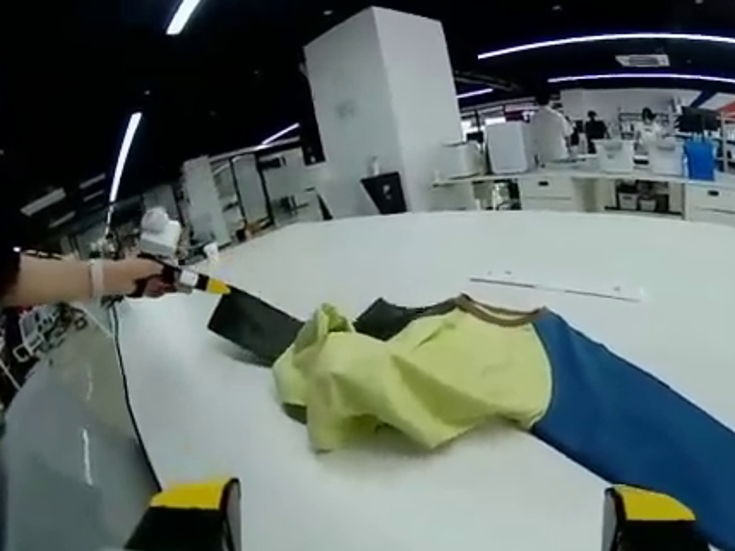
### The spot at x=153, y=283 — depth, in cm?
About 54.9 cm.

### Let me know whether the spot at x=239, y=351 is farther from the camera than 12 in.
Yes.

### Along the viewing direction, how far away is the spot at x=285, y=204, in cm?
Estimated at 598.9 cm.

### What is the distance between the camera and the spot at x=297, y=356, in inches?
Approximately 16.6 in.

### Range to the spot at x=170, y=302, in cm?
110.5 cm, roughly.

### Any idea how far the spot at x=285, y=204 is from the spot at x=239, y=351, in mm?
About 5696 mm, straight-line.

